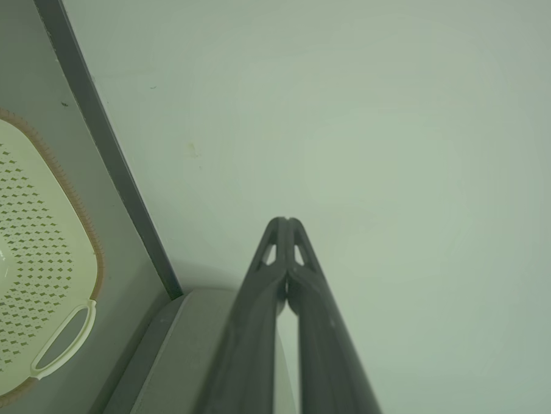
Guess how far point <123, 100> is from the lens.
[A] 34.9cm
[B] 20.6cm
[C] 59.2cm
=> C
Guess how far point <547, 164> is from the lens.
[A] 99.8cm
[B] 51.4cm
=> B
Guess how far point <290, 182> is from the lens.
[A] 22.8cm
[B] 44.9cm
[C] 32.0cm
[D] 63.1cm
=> D
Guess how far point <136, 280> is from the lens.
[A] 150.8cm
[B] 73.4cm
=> B
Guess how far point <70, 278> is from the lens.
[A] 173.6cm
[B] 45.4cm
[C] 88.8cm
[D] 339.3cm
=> B
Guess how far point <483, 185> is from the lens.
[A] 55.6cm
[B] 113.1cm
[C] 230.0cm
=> A
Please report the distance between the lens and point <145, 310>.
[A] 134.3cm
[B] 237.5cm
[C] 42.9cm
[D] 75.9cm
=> D
